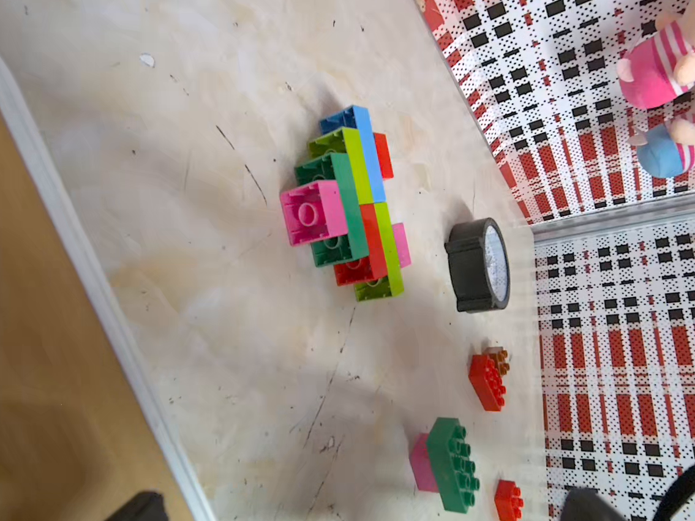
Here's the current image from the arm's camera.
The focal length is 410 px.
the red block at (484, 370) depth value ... 0.48 m
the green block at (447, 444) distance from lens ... 0.33 m
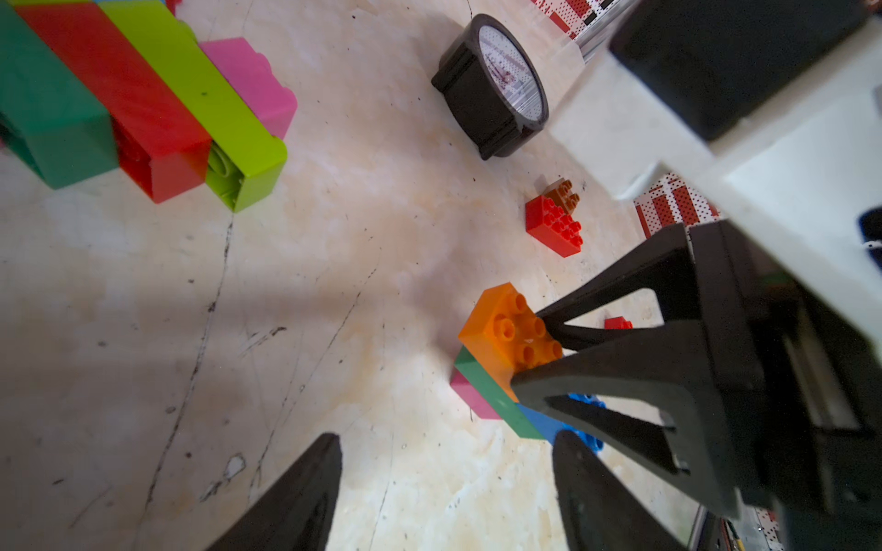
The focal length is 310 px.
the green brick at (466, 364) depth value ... 0.16 m
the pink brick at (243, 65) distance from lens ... 0.12 m
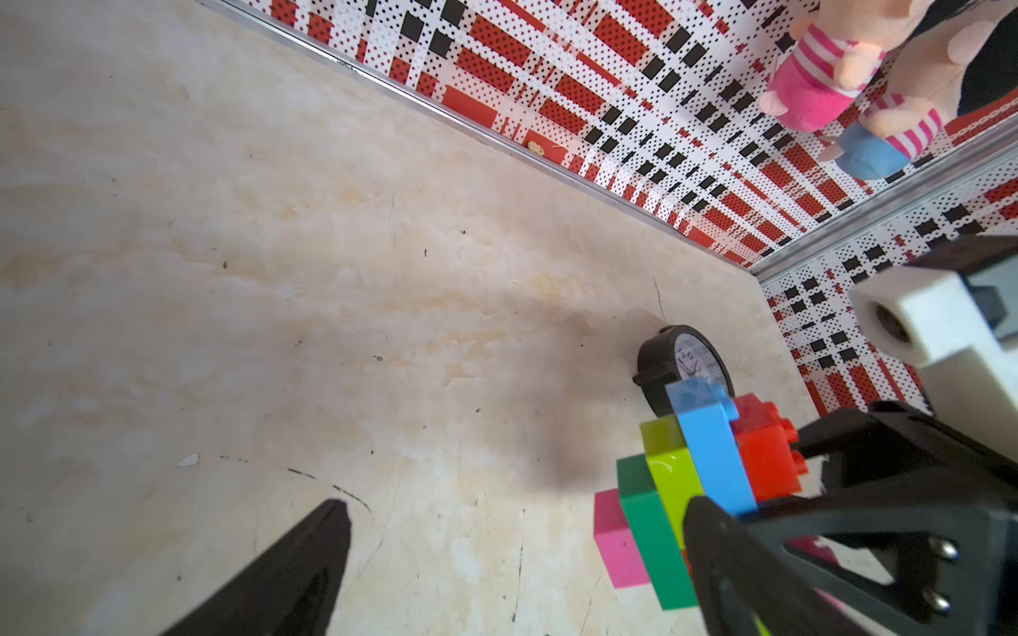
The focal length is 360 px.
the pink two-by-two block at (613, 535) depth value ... 0.18 m
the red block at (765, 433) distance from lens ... 0.15 m
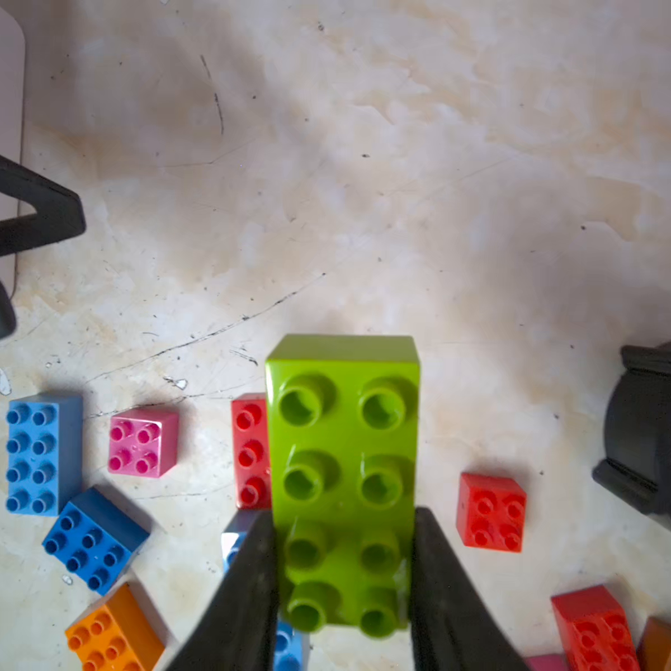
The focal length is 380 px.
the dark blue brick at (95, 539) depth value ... 0.22 m
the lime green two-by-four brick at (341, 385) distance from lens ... 0.08 m
